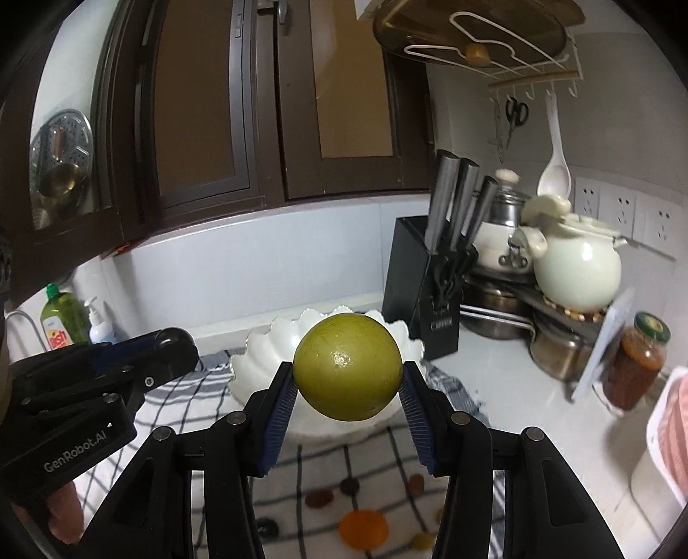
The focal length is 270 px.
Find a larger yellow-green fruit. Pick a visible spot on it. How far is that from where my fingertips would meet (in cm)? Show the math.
Where the fingertips would meet: pixel (350, 368), depth ≈ 12.9 cm
Larger yellow-green fruit: pixel (347, 361), depth ≈ 9.8 cm
Ahead = object depth - fingertip depth = 9.8 - 12.9 = -3.1 cm
Right of the fingertips ≈ -0.1 cm
Down from the fingertips ≈ -1.2 cm
Distance = sqrt(ahead^2 + right^2 + down^2) = sqrt((-3.1)^2 + (-0.1)^2 + (-1.2)^2) = 3.3 cm
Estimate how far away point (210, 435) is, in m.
0.07
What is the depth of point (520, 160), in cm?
38.5
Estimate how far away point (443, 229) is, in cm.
33.6
